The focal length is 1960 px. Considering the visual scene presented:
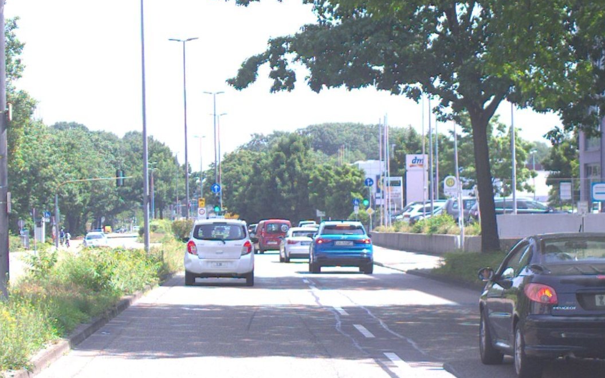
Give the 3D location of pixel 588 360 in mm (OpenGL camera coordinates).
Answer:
(2426, -1448, -16773)

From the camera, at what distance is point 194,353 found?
76.1ft

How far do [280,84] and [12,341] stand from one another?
31657mm

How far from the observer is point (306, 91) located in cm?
4956

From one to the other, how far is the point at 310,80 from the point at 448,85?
14.1 feet

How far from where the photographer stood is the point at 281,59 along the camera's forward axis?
4909 cm

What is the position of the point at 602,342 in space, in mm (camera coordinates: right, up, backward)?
(2545, -1297, -16781)

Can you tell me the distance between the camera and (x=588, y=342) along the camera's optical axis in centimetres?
1680

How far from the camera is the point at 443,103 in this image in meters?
49.7

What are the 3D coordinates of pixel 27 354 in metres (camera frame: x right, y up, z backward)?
(-2.45, -1.46, -17.39)

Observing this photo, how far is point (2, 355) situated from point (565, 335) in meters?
4.88

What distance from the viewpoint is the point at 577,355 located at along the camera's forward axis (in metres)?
16.9

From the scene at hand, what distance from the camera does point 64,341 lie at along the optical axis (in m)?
21.2

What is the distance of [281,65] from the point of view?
48.6m

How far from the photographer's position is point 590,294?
16.9 meters
